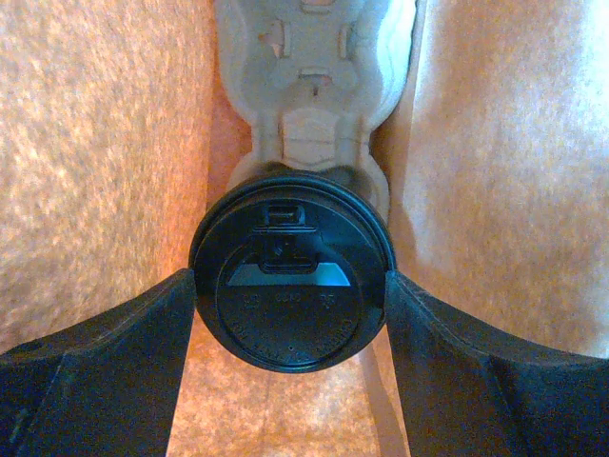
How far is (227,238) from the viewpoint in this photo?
136 mm

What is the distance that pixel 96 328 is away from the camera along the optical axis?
88 mm

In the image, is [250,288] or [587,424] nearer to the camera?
[587,424]

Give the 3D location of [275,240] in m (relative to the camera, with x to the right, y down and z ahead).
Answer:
(-0.012, 0.003, 0.136)

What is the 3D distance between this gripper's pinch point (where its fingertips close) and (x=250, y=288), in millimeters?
17

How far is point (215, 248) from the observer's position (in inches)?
5.39

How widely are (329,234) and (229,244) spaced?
0.120 ft

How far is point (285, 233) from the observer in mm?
136

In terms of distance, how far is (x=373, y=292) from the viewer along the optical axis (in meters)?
0.14

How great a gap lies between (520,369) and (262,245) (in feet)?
0.32

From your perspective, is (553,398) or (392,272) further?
(392,272)

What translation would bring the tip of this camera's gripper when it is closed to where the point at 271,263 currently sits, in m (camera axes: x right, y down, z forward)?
(-0.007, -0.008, -0.011)

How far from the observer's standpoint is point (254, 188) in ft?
0.46

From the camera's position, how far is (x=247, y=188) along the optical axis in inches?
5.46

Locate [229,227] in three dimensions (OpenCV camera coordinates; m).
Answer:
(-0.028, -0.002, 0.134)

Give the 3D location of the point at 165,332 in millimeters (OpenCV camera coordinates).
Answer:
(-44, 31, 114)

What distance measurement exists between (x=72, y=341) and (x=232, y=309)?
0.07 metres

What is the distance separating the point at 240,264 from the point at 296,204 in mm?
31

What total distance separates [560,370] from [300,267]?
3.87 inches

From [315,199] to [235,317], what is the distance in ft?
0.17

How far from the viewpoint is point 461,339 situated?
82 millimetres

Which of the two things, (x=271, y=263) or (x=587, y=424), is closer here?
(x=587, y=424)

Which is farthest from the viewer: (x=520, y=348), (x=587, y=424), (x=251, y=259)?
(x=251, y=259)

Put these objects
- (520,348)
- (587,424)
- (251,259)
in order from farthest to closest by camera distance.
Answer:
(251,259) → (520,348) → (587,424)

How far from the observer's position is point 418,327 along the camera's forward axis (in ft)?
0.34
